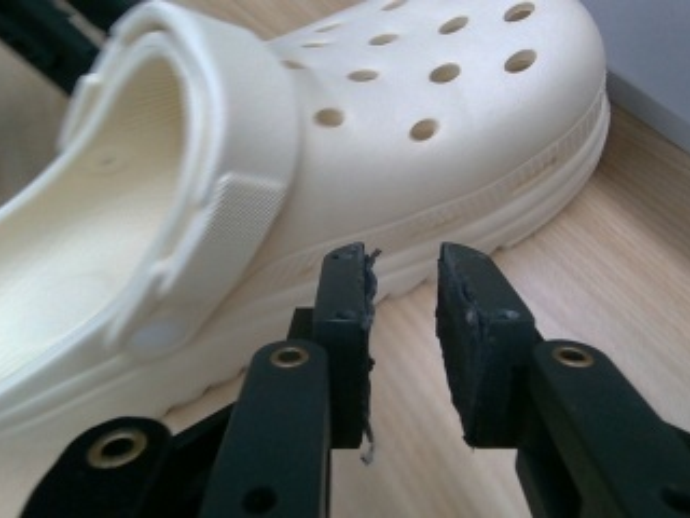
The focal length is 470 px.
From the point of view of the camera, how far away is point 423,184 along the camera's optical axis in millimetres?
140

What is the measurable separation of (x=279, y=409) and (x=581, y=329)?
0.428ft

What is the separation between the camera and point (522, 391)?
0.252 feet

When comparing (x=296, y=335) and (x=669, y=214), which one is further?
(x=669, y=214)

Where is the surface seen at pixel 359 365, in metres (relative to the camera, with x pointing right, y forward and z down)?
(0.002, 0.079, 0.018)

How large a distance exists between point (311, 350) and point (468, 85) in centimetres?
10.5

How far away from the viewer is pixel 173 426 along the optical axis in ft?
0.58

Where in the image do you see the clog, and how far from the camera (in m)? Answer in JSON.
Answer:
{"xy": [341, 139], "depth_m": 0.130}

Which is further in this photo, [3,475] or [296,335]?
[3,475]

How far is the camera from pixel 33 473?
0.18 meters

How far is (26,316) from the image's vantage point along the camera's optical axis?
0.534ft

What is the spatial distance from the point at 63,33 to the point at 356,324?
0.16 metres

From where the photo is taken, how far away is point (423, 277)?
0.565ft

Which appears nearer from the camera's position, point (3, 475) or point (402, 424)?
point (402, 424)

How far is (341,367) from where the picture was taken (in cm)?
7.9

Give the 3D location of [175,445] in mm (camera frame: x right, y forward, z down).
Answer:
(-23, 63, 25)

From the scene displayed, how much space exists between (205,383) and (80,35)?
13.1 centimetres

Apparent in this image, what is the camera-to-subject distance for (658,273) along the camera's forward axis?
15.9 centimetres
